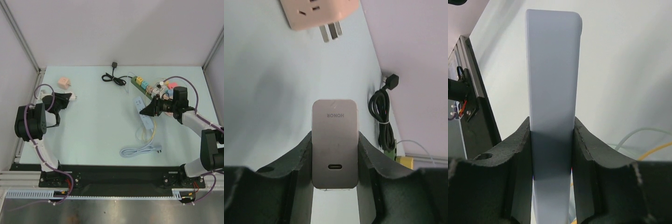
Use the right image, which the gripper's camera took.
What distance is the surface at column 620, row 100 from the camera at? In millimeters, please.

approximately 283 mm

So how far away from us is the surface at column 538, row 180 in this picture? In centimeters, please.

approximately 13.2 cm

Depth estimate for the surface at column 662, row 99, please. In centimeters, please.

approximately 24.5 cm

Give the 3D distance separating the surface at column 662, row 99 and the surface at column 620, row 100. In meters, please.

approximately 0.059 m

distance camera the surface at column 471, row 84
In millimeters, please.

approximately 588 mm

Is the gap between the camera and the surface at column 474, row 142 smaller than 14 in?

no

